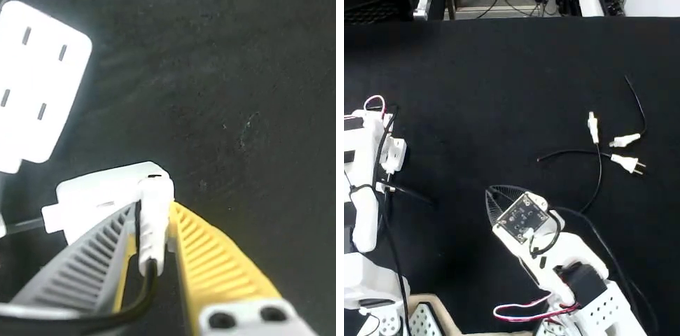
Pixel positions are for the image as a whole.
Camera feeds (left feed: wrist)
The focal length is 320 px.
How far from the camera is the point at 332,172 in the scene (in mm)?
219

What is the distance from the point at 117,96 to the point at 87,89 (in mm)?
14

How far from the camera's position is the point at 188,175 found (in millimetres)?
172

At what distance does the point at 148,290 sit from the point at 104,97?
86 millimetres

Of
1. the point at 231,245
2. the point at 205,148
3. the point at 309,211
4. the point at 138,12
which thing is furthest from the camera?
the point at 309,211

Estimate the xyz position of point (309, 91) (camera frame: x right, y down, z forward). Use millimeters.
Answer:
(83, -45, 189)

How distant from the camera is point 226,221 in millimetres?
194

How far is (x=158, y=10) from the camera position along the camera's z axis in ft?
0.459

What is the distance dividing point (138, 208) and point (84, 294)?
1.86 inches

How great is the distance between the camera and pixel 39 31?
0.105 metres

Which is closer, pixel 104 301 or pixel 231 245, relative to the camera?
pixel 104 301

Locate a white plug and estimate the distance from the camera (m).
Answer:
(154, 234), 0.115 m

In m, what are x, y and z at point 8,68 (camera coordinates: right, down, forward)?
(-0.052, -0.033, 0.104)

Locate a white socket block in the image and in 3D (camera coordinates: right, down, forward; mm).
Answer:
(96, 204), at (-31, 16, 139)

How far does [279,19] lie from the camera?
16.7 cm

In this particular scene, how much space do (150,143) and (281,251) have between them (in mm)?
128

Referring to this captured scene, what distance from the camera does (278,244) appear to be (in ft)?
0.718

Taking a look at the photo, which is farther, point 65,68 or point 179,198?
point 179,198

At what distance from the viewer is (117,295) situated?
8.7 cm
